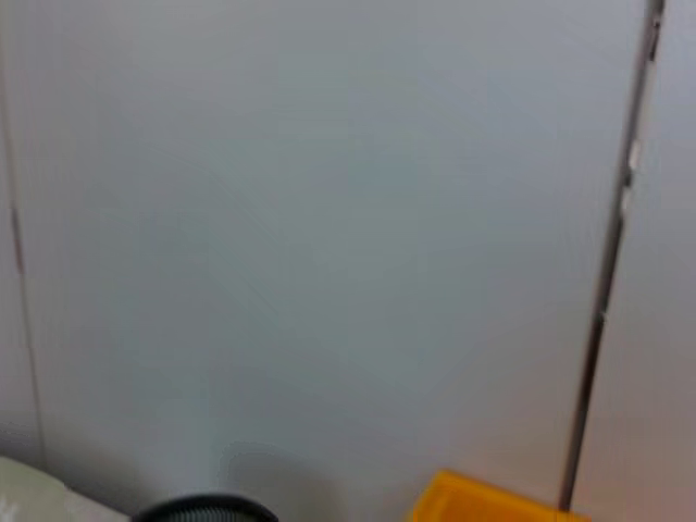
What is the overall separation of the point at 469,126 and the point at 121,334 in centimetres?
28.9

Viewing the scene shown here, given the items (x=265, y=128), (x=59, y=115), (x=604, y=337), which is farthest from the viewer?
(x=59, y=115)

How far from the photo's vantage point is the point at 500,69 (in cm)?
31.4

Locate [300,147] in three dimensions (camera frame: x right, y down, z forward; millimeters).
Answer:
(-31, -65, 370)

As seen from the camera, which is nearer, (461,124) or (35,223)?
(461,124)

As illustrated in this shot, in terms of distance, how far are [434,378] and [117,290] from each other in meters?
0.231

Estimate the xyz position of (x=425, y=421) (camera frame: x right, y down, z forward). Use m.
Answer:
(0.041, 0.092, 0.384)

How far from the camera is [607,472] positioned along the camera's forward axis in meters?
0.348

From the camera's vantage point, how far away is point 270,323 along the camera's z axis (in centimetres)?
41.3

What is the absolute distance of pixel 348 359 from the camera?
1.297 ft

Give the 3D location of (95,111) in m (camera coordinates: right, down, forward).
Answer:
(-0.166, -0.097, 0.425)

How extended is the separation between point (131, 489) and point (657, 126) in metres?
0.442

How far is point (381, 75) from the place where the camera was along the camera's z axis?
1.113 feet

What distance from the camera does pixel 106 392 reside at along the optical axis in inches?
19.44

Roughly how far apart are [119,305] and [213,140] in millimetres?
148

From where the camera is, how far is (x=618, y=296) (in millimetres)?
321

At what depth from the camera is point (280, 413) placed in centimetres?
42.9

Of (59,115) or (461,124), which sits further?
(59,115)

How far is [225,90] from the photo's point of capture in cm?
38.3

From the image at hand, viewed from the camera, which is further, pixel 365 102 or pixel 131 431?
pixel 131 431

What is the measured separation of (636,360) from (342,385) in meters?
0.167

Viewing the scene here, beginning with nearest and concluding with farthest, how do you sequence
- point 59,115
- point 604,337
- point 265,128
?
point 604,337, point 265,128, point 59,115

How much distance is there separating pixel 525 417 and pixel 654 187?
0.137 meters
